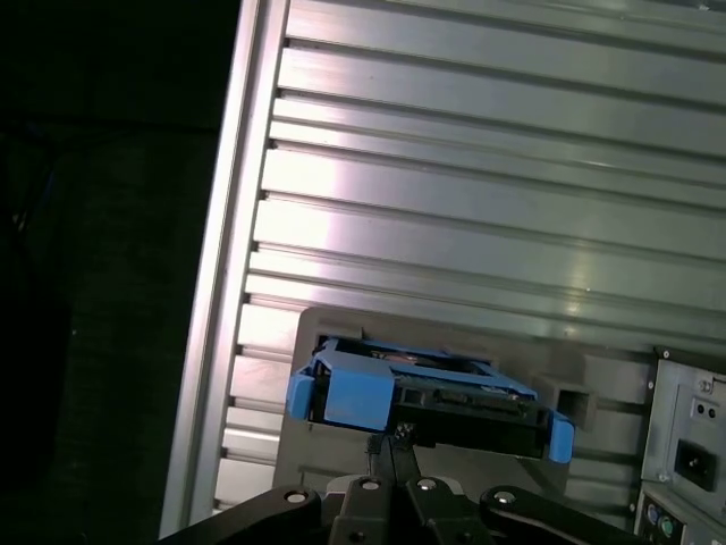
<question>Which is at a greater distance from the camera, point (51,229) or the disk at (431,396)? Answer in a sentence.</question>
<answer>When point (51,229) and the disk at (431,396) are compared by camera distance, the farther is point (51,229).</answer>
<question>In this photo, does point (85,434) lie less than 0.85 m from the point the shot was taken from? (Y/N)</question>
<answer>N</answer>
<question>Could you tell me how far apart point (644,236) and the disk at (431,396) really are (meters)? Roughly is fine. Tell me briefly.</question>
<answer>From point (644,236) to the disk at (431,396) it is 0.26 m.</answer>
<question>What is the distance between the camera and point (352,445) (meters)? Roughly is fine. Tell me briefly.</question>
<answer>The scene depth at point (352,445) is 0.33 m.</answer>
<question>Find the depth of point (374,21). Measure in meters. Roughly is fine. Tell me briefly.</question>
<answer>Point (374,21) lies at roughly 0.34 m from the camera.</answer>
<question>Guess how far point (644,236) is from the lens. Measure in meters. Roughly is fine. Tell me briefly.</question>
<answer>The range from the camera to point (644,236) is 0.34 m.</answer>
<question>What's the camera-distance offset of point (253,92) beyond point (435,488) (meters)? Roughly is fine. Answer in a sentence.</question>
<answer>The depth offset of point (253,92) relative to point (435,488) is 0.23 m.</answer>
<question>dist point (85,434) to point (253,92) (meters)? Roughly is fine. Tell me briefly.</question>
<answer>Going straight from point (85,434) to point (253,92) covers 1.17 m.</answer>
